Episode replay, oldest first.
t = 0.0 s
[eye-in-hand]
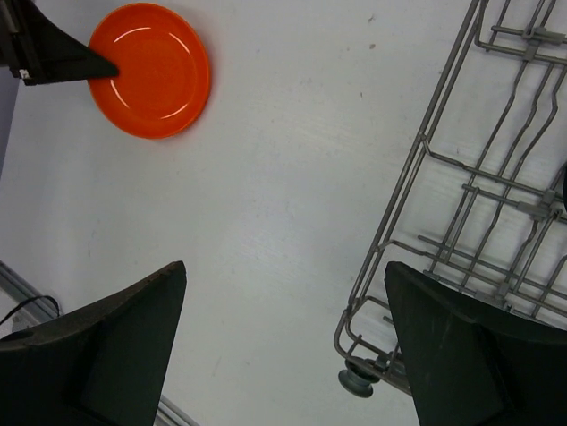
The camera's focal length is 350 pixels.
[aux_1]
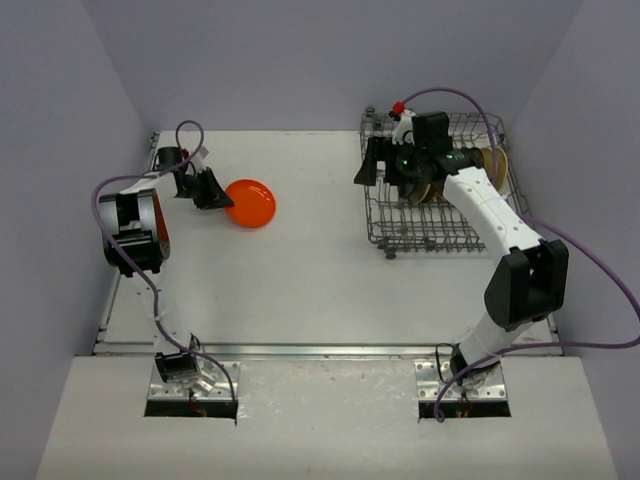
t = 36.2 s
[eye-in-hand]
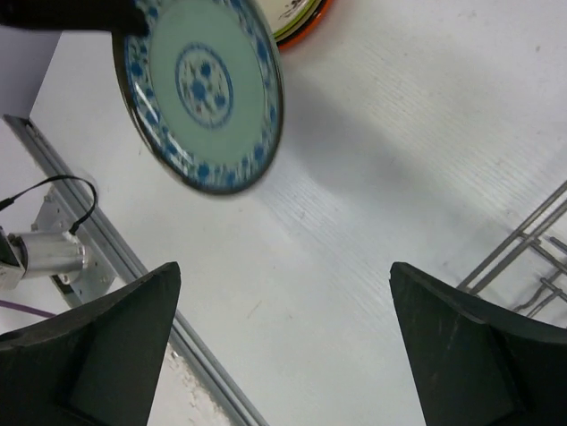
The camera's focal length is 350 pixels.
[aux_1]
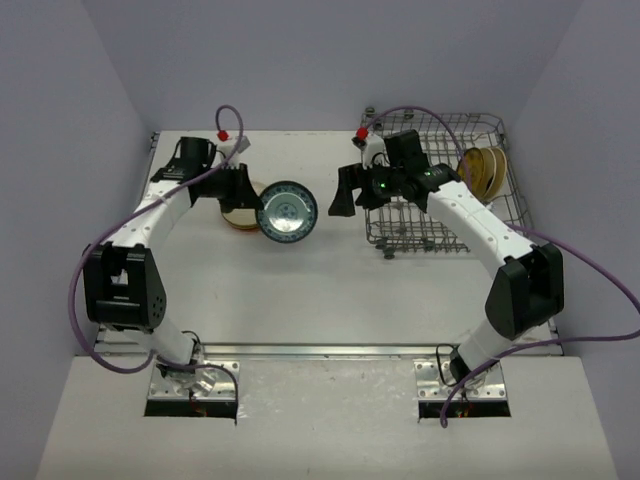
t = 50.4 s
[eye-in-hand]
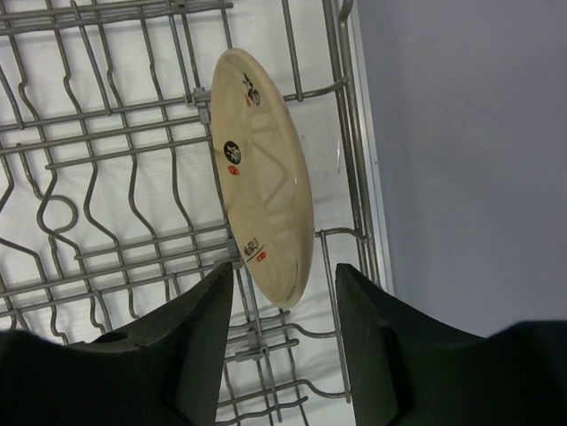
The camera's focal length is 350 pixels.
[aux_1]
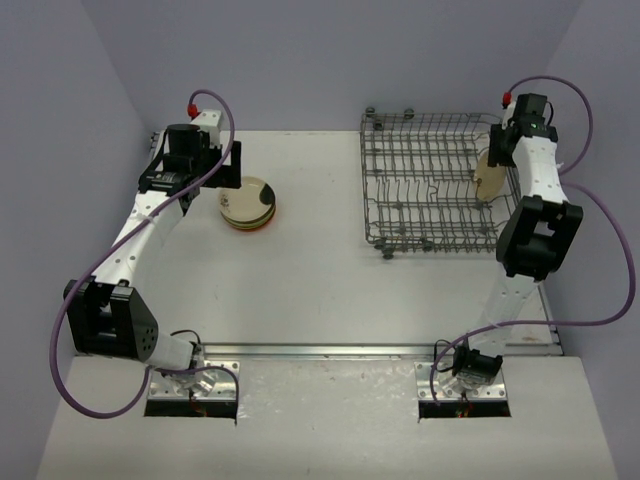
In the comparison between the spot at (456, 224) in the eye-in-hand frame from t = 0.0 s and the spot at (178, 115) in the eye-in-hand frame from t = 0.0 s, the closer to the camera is the spot at (456, 224) in the eye-in-hand frame from t = 0.0 s.
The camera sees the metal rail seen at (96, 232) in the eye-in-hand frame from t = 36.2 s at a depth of 20.2 inches.
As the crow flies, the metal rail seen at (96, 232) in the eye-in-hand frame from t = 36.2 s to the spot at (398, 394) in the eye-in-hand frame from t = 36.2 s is 17.7 inches.
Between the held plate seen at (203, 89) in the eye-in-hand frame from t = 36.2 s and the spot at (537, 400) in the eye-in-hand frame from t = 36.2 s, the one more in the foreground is the spot at (537, 400) in the eye-in-hand frame from t = 36.2 s.
